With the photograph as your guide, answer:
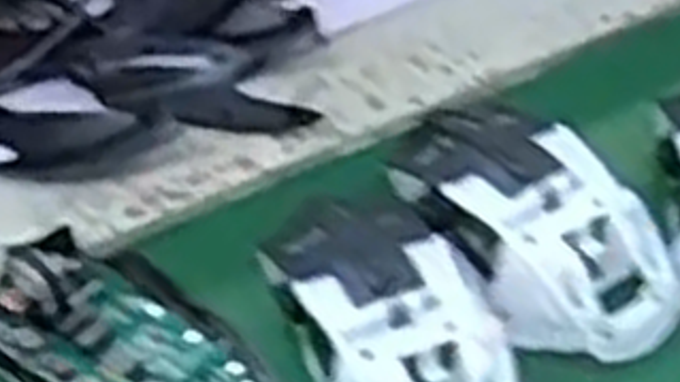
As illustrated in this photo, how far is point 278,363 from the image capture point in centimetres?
54.0

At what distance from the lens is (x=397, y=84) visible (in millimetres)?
624

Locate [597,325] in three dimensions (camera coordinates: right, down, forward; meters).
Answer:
(0.084, 0.044, 0.532)

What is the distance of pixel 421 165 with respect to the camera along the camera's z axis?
0.577m

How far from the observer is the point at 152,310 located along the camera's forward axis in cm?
54.7

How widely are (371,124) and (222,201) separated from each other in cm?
6.4

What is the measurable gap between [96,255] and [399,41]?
153mm

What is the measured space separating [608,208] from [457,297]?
6.7 cm

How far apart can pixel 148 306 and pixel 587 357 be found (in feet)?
0.485

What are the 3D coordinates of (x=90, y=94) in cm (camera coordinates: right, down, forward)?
(-9.4, -3.6, 61.5)

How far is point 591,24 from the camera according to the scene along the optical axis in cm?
64.0

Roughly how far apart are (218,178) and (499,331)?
0.426 feet

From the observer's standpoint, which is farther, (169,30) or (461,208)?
(169,30)

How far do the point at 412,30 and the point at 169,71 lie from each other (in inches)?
3.88

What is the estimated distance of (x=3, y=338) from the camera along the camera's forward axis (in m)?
0.532

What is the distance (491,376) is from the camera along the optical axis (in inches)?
20.32

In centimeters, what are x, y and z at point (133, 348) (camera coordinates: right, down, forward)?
(-6.8, 5.2, 53.5)

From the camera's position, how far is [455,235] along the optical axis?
21.91 inches

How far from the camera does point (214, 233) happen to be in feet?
1.938
